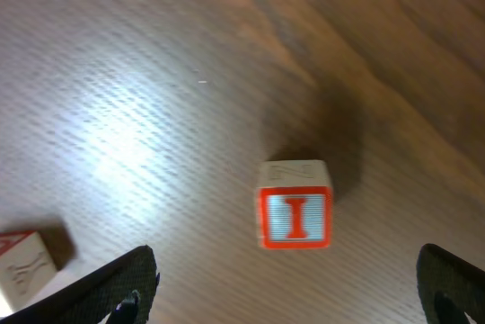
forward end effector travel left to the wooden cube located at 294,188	3 cm.
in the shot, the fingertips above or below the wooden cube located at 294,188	Below.
